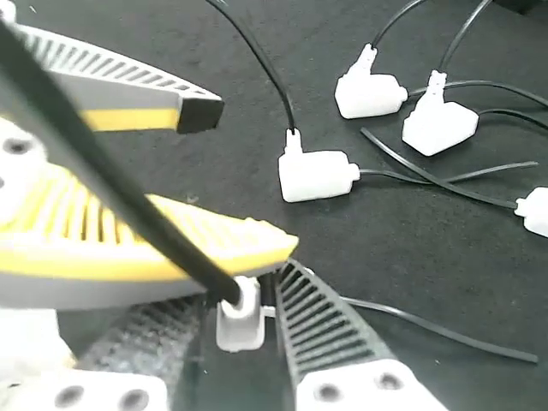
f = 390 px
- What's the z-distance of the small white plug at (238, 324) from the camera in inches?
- 4.5 inches
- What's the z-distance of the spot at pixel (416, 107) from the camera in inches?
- 12.7 inches
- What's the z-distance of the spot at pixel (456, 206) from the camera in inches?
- 10.8 inches
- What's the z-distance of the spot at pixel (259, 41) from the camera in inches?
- 14.8 inches
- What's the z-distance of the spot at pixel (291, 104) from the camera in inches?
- 13.1 inches
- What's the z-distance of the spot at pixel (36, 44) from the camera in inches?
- 4.5 inches
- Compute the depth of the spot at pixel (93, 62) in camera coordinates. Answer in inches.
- 4.8 inches
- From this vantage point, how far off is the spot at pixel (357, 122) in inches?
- 12.5 inches
